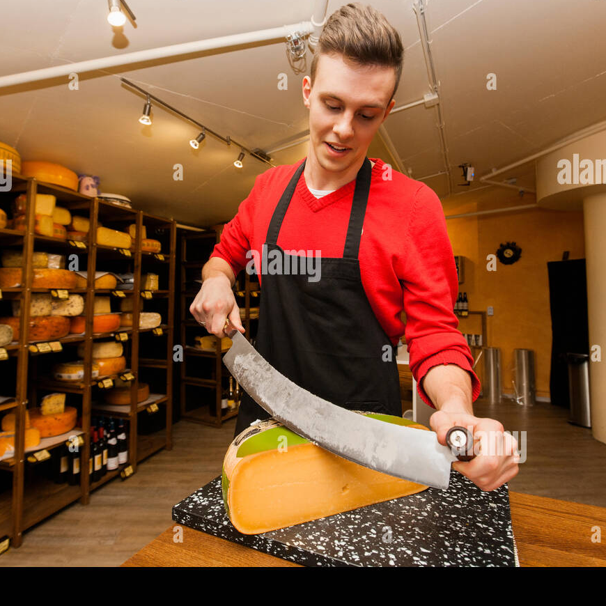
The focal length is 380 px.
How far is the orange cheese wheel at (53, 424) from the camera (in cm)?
297.3
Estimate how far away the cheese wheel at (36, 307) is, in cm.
284.6
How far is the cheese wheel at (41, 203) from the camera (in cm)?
285.0
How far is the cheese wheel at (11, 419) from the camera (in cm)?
268.4
